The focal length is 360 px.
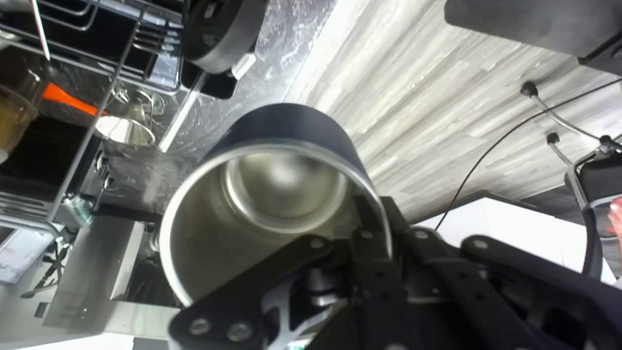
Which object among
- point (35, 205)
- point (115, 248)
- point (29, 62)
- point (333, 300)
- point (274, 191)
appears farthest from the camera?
point (115, 248)

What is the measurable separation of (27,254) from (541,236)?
2983 mm

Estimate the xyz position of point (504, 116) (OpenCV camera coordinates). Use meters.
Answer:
(1.012, -0.314, 1.867)

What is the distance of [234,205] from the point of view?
0.691 feet

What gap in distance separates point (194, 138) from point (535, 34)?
678 mm

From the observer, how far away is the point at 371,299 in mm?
87

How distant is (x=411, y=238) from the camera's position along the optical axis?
127mm

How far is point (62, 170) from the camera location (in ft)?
2.57

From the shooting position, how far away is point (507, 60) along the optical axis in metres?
1.51

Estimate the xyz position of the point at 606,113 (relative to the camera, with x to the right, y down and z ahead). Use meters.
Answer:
(1.433, -0.308, 1.733)

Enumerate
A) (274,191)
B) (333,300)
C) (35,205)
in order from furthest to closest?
(35,205), (274,191), (333,300)

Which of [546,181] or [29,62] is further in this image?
[546,181]

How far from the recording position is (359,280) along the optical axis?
9.5 cm

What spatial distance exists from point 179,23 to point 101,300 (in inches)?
55.48

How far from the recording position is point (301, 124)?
0.15m

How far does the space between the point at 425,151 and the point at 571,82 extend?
2.807 ft

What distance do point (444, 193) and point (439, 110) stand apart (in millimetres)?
1092

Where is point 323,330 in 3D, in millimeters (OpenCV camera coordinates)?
(3, 37, 86)

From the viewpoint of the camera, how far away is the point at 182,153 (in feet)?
2.96

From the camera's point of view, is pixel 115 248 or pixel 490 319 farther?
pixel 115 248

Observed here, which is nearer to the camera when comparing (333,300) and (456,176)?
(333,300)

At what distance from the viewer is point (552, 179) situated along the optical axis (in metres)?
2.38

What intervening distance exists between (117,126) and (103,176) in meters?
0.35
